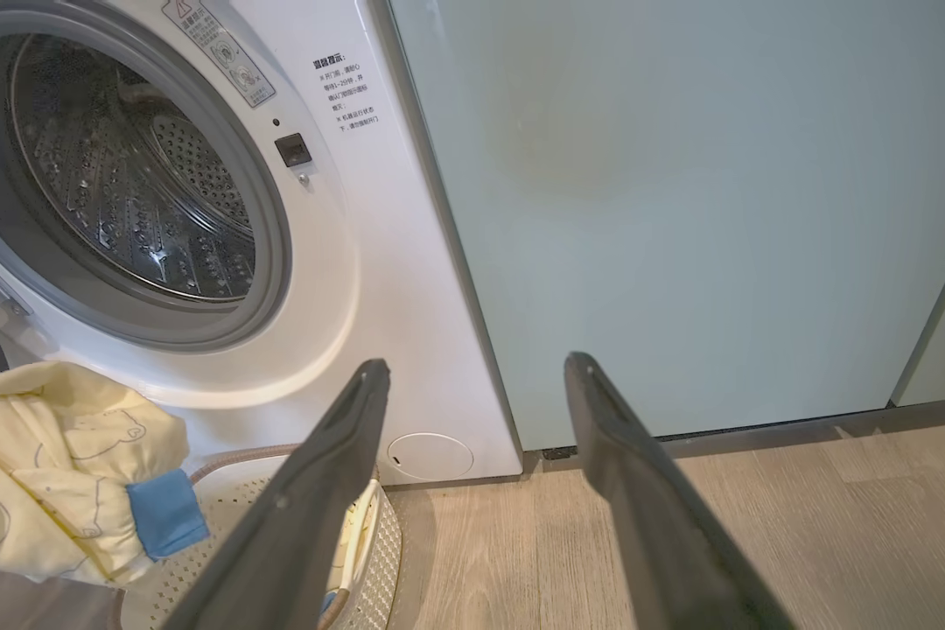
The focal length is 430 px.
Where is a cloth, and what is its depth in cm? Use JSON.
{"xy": [73, 438], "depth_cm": 30.8}
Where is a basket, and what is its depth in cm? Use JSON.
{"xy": [229, 482], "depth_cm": 56.9}
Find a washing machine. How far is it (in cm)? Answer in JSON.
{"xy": [186, 233], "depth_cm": 65.9}
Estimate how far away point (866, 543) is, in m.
0.443
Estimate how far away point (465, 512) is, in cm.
58.0
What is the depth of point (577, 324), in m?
0.404
